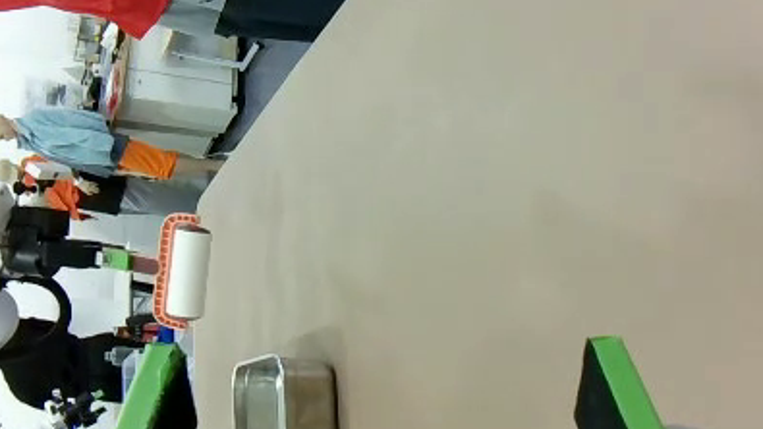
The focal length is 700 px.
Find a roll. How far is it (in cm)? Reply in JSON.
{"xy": [192, 242], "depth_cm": 77.0}
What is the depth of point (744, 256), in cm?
27.1
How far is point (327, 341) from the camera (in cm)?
66.2
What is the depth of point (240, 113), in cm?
475.8
